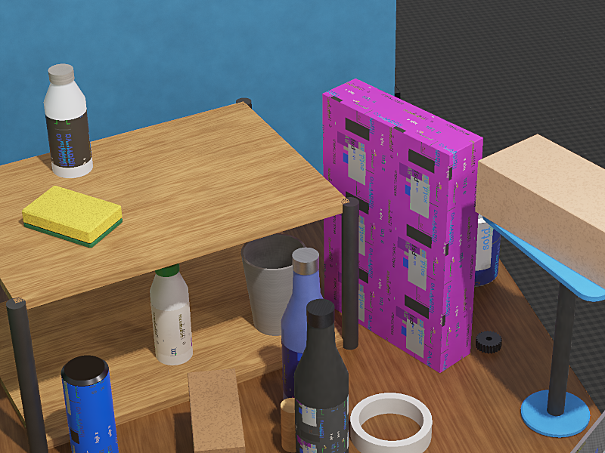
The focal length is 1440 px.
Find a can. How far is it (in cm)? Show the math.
Location: (89, 405)
Edges: (65, 408), (112, 402)
Size in the image = √((112 - 65)² + (408 - 402)²) = 47 px
Actual size ≈ 5.2 cm
Distance from the camera = focal length · actual size / size in the image = 1440 · 5.2 / 47 = 159.3 cm
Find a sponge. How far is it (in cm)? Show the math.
Location: (72, 216)
Edges: (31, 203), (113, 229)
Size in the image = √((113 - 31)² + (229 - 203)²) = 86 px
Actual size ≈ 10.2 cm
Distance from the camera = focal length · actual size / size in the image = 1440 · 10.2 / 86 = 170.8 cm
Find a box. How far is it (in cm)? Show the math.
Location: (215, 412)
Edges: (191, 414), (240, 410)
Size in the image = √((240 - 191)² + (414 - 410)²) = 49 px
Actual size ≈ 5.4 cm
Distance from the camera = focal length · actual size / size in the image = 1440 · 5.4 / 49 = 158.7 cm
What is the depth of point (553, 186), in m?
1.54
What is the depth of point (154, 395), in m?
1.75
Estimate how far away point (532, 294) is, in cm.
295.4
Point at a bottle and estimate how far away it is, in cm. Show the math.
Location: (171, 316)
Edges: (152, 316), (189, 313)
Size in the image = √((189 - 152)² + (316 - 313)²) = 37 px
Actual size ≈ 4.5 cm
Distance from the camera = focal length · actual size / size in the image = 1440 · 4.5 / 37 = 175.1 cm
